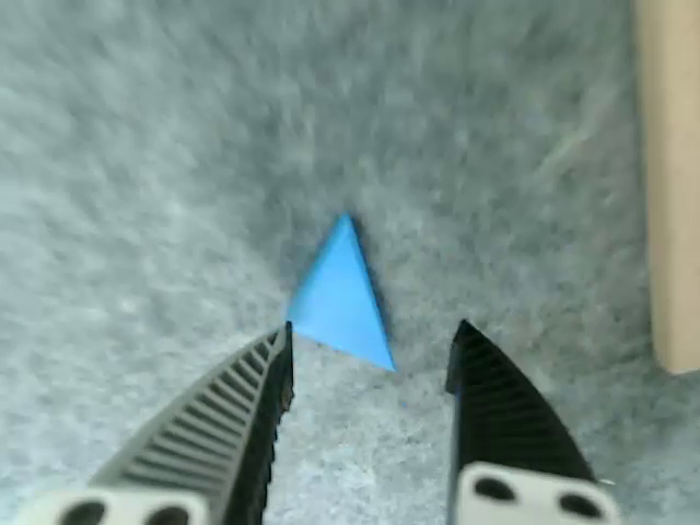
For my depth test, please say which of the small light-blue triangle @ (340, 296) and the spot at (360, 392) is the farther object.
the spot at (360, 392)
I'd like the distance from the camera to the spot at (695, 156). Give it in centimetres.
12.1 centimetres
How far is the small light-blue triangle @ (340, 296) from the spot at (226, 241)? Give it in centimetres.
3.4 centimetres
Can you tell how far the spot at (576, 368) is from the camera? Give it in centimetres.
15.9 centimetres
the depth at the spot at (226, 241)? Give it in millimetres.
130 millimetres
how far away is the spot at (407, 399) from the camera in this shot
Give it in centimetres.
16.1 centimetres
